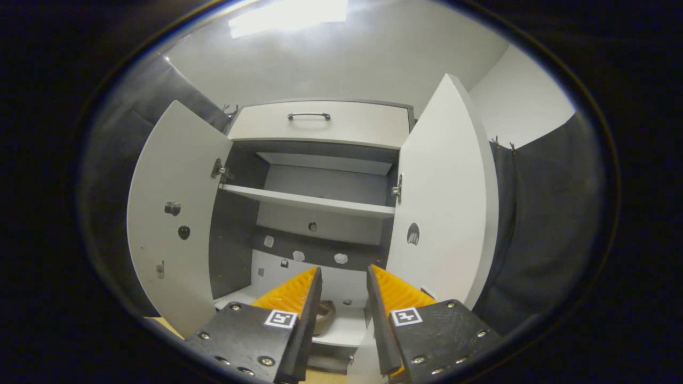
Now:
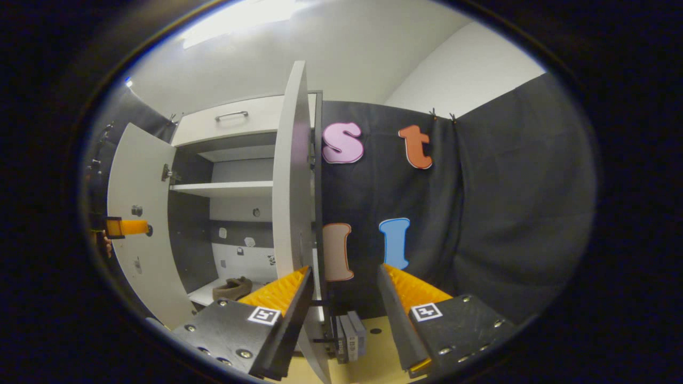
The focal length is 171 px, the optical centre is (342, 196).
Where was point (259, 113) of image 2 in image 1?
[344, 120]
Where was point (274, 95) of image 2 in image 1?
[356, 101]
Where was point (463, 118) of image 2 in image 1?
[522, 149]
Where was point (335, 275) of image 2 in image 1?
hidden
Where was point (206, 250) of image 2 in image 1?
[245, 256]
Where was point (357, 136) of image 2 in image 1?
hidden
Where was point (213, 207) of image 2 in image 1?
[262, 213]
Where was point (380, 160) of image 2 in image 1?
hidden
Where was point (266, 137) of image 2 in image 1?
[350, 150]
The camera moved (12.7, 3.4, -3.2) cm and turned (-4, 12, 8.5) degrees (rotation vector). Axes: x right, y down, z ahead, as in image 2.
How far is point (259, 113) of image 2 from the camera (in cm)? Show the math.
Same point in image 1: (344, 120)
Lens distortion: too large to triangulate
Depth ≈ 39.1 cm
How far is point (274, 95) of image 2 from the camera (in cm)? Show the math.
Same point in image 1: (356, 101)
Lens distortion: too large to triangulate
Depth ≈ 40.9 cm
